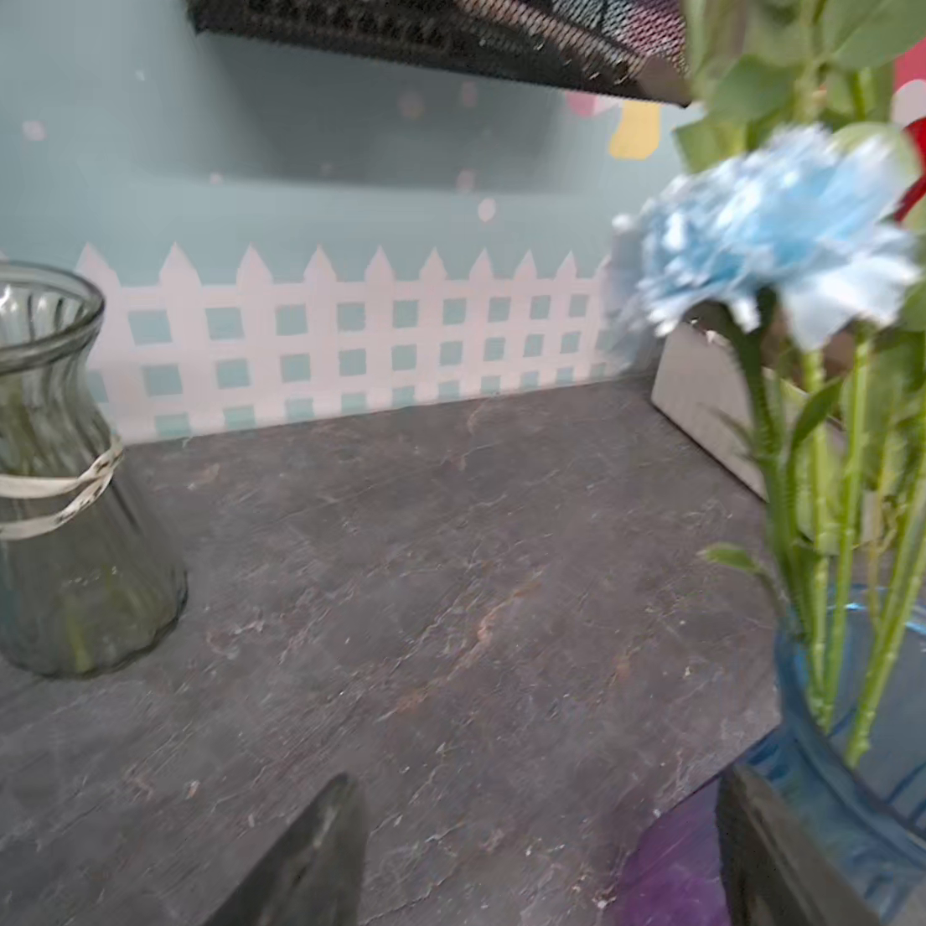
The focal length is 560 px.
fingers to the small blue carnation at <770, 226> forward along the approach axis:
6.3 centimetres
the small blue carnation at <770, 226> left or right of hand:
right
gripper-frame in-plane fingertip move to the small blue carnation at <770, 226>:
right: 4.7 centimetres, up: 8.1 centimetres
